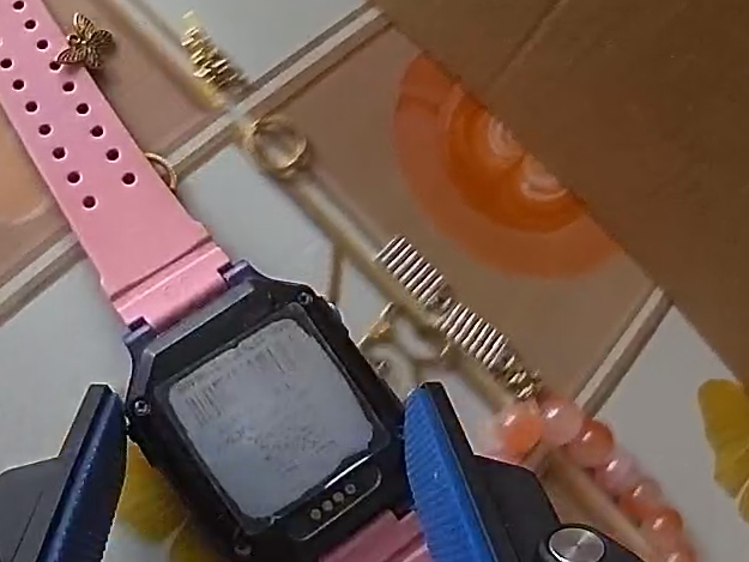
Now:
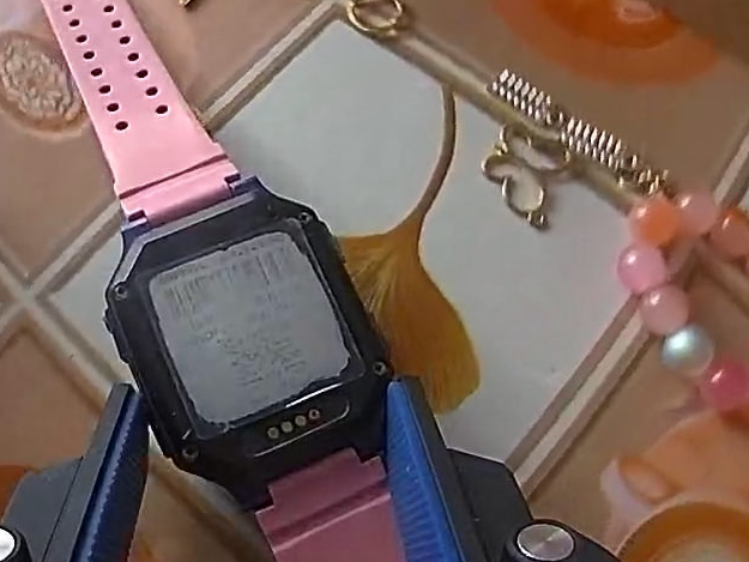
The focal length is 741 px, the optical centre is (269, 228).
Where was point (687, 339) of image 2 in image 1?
out of view
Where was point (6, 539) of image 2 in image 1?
on the gripper
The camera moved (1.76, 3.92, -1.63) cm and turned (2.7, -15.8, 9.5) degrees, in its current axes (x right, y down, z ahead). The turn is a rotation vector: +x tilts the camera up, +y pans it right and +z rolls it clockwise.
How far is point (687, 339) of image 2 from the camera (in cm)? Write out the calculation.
Same point in image 1: out of view, so can't triangulate
Depth by eye: about 13.4 cm
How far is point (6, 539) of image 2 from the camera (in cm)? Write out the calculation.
Same point in image 1: it moves with the camera, so can't triangulate
Depth by eye: about 7.6 cm
